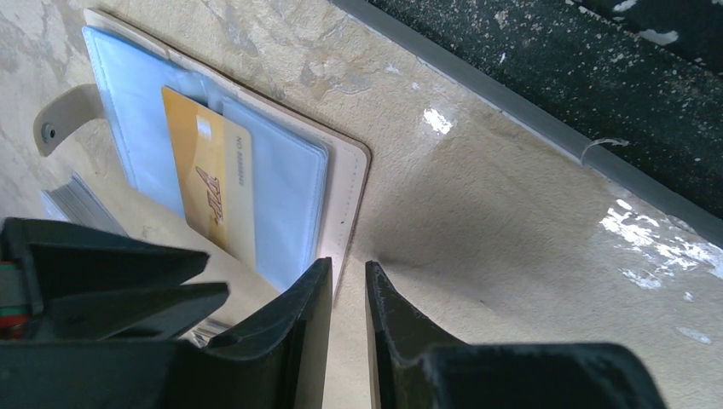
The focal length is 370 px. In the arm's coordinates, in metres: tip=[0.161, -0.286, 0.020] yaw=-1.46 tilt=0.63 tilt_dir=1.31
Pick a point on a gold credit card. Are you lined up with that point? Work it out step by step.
Gold credit card: at (209, 182)
Spot straight below the gripper: (364, 250)
Error right in the image ~ -0.082 m
Error up in the image ~ 0.012 m
Image right, in the arm's axes = (cos(yaw), sin(yaw)) = (cos(-1.46), sin(-1.46)) = (0.111, -0.994)
Image up, in the arm's axes = (-sin(yaw), cos(yaw)) = (0.994, 0.111)
Move = error right * image right + error up * image up = -0.082 * (0.111, -0.994) + 0.012 * (0.994, 0.111) = (0.003, 0.083) m
New position = tip + move = (0.161, -0.286) + (0.003, 0.083) = (0.164, -0.203) m
Distance to move = sqrt(0.003**2 + 0.083**2) = 0.083 m
Lined up (within 0.02 m)? 0.083 >= 0.02, so no
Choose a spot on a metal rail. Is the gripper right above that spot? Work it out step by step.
Metal rail: at (529, 119)
Spot straight below the gripper: (364, 250)
Error right in the image ~ 0.049 m
Error up in the image ~ 0.068 m
Image right, in the arm's axes = (cos(yaw), sin(yaw)) = (cos(-1.46), sin(-1.46)) = (0.111, -0.994)
Image up, in the arm's axes = (-sin(yaw), cos(yaw)) = (0.994, 0.111)
Move = error right * image right + error up * image up = 0.049 * (0.111, -0.994) + 0.068 * (0.994, 0.111) = (0.073, -0.041) m
New position = tip + move = (0.161, -0.286) + (0.073, -0.041) = (0.234, -0.327) m
Distance to move = sqrt(0.073**2 + (-0.041)**2) = 0.084 m
Lined up (within 0.02 m)? 0.084 >= 0.02, so no
